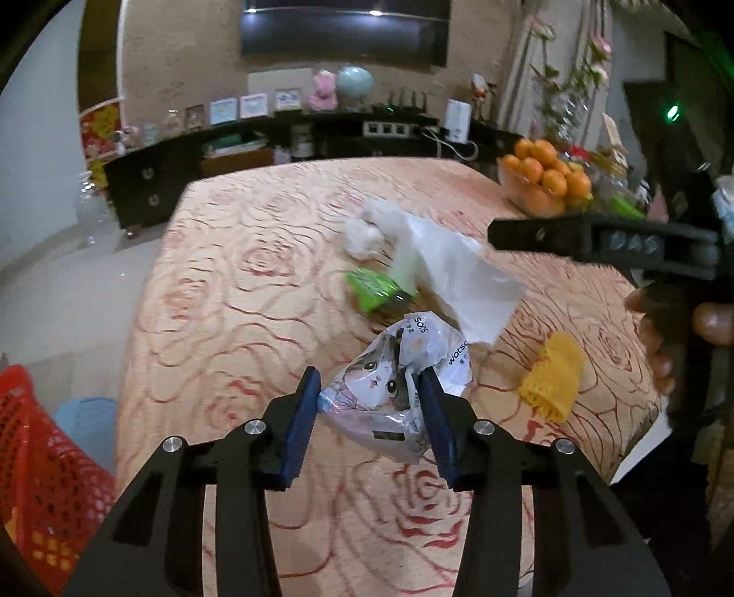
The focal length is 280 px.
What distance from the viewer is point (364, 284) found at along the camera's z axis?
0.227 m

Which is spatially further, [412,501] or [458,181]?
[458,181]

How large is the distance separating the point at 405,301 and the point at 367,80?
140.9 centimetres

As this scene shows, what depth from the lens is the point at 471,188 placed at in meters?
0.505

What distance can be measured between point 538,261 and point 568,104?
42.6 centimetres

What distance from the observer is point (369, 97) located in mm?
1403

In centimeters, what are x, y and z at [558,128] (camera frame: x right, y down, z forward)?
(43.0, -40.0, 43.8)

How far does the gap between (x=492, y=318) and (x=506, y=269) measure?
0.154 meters

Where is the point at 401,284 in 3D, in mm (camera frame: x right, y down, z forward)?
(28, -18, 233)

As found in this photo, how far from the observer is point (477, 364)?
20.5 cm

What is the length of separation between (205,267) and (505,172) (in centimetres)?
50.3

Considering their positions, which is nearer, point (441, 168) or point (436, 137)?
point (441, 168)

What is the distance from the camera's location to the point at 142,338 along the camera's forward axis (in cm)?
19.3

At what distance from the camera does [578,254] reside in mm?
88

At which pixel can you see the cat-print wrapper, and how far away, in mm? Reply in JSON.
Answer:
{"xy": [398, 388], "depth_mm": 113}

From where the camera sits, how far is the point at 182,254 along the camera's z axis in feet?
0.939

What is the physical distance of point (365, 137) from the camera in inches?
45.93

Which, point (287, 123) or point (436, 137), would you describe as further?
point (436, 137)
